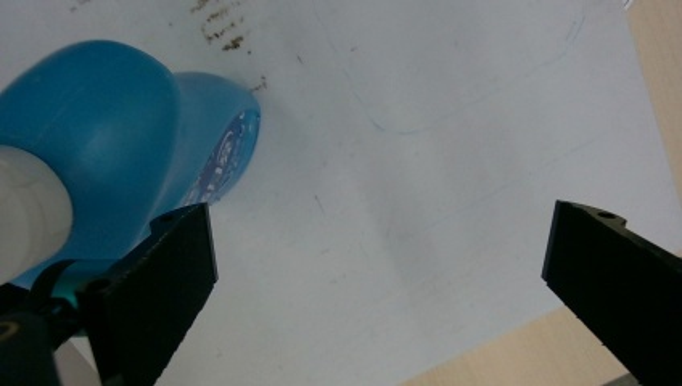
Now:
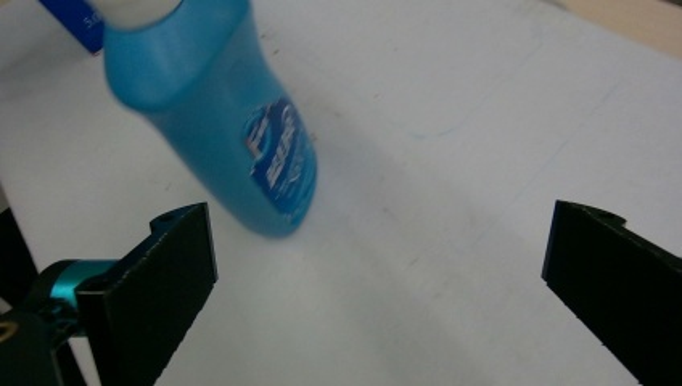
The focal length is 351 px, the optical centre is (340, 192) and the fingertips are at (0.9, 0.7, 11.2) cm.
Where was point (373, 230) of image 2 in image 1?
[299, 213]
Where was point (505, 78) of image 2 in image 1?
[501, 86]
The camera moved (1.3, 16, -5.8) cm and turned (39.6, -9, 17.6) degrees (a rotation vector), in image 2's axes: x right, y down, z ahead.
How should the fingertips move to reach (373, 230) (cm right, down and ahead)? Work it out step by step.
Match in image 1: (299, 213)
Lens distortion: small
Without the rotation = (299, 213) rotated by (-39.6, 9, -17.6) degrees = (411, 522)
Parallax in y = 522 - 230 = 292 px
Pixels from centre = 522 - 192 = 330 px
Depth = (focal length * move down - pixels from centre * move ahead) / parallax = (351 * 16 - 330 * (-5.8)) / 292 = (5616 - (-1914)) / 292 = 7530 / 292 = 25.8 cm
Right of the camera = (x - centre x) * depth / focal length = (373 - 340) * 25.8 / 351 = 2.4 cm
Down from the camera = (y - centre y) * depth / focal length = (230 - 192) * 25.8 / 351 = 2.8 cm
Offset = (right, down, depth) - fingertips = (2.4, 2.8, 25.8) - (0.9, 0.7, 11.2) = (1.5, 2.1, 14.6) cm
Between the fingers? no
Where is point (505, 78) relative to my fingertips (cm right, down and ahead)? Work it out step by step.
Match in image 1: (501, 86)
Lens distortion: small
Without the rotation = (501, 86) rotated by (-39.6, 9, -17.6) degrees = (567, 278)
Parallax in y = 278 - 78 = 200 px
Pixels from centre = 278 - 192 = 86 px
Depth = (focal length * move down - pixels from centre * move ahead) / parallax = (351 * 16 - 86 * (-5.8)) / 200 = (5616 - (-498.8)) / 200 = 6114.8 / 200 = 30.6 cm
Right of the camera: about 14.5 cm
Down from the camera: about -10.1 cm
Offset = (right, down, depth) - fingertips = (14.5, -10.1, 30.6) - (0.9, 0.7, 11.2) = (13.6, -10.8, 19.4) cm
Between the fingers? no
